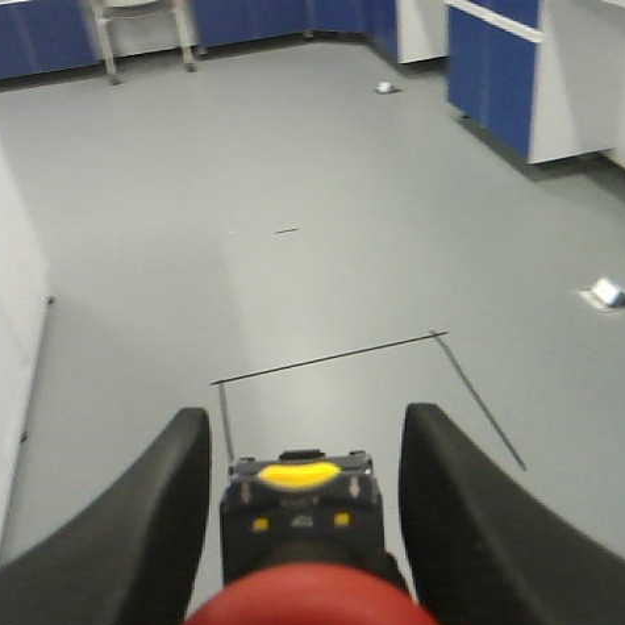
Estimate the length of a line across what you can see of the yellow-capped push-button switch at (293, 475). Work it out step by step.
Actual size ≈ 1.4 cm
Opposite edges: (259, 477), (337, 474)
Apparent size = √((337 - 259)² + (477 - 474)²) = 78 px
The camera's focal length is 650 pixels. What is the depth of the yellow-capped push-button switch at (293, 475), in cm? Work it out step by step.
Distance = focal length · actual size / apparent size = 650 · 1.4 / 78 = 11.7 cm
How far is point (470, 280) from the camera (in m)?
1.944
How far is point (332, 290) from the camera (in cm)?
197.7
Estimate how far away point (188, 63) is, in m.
4.227
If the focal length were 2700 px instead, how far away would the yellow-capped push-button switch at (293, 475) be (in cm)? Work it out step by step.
Distance = focal length · actual size / apparent size = 2700 · 1.4 / 78 = 48.5 cm
